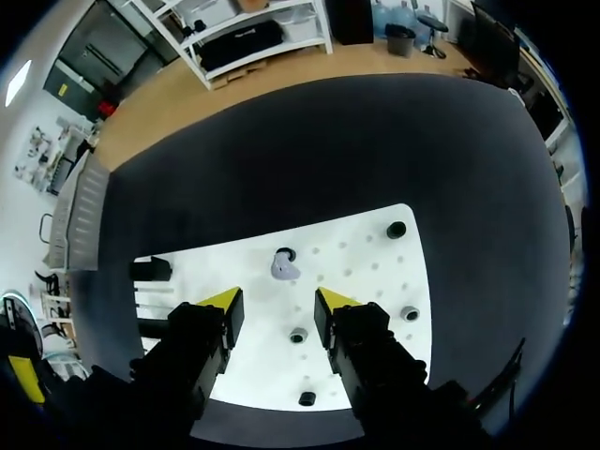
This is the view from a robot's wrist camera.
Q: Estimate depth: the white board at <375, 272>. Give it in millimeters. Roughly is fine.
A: I'd say 126 millimeters.
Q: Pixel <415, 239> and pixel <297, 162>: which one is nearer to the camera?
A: pixel <415, 239>
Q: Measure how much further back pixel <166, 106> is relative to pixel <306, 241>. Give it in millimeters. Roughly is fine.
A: Pixel <166, 106> is 1528 millimeters farther back.
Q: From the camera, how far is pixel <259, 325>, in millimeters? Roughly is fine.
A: Maybe 137 millimeters.
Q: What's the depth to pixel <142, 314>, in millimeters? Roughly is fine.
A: About 170 millimeters.
